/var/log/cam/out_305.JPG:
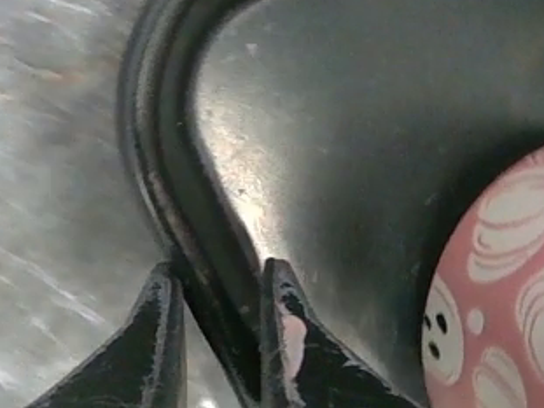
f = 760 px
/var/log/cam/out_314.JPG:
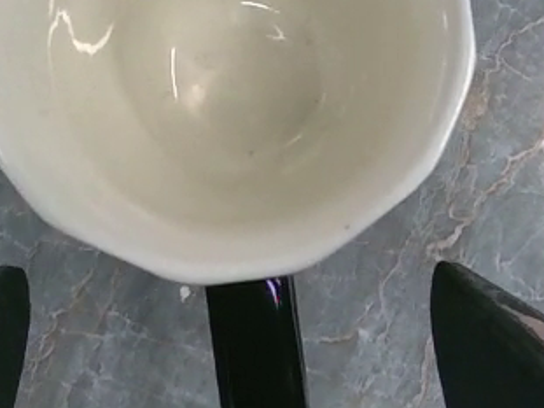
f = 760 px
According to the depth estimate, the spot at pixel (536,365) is 9.8 centimeters from the camera.
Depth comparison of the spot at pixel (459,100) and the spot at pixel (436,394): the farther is the spot at pixel (436,394).
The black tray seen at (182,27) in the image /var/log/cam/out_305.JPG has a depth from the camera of 14.6 centimeters.
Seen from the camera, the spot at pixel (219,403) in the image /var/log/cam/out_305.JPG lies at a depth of 16.5 centimeters.
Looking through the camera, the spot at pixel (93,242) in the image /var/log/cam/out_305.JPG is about 15.0 centimeters away.
